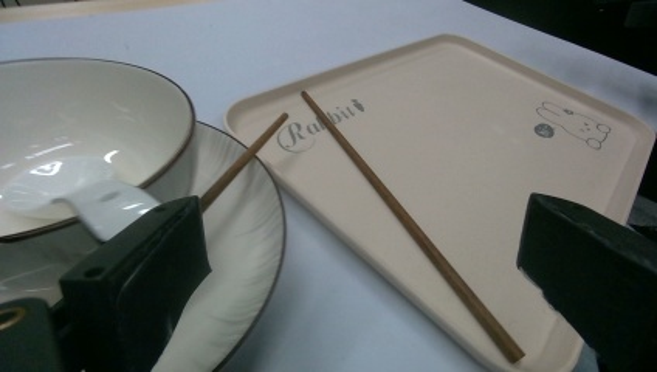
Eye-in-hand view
**How far is pixel (x=363, y=160) located from the white spoon located at (x=93, y=205)? Give it in mm. Tell me briefly.**
Approximately 181 millimetres.

**Under 200 millimetres from the camera, the white spoon located at (x=93, y=205)? Reply YES or NO.**
YES.

**How far is pixel (x=239, y=144) from pixel (x=302, y=205)? Give it in mm. Tell me briefly.**
The distance is about 55 millimetres.

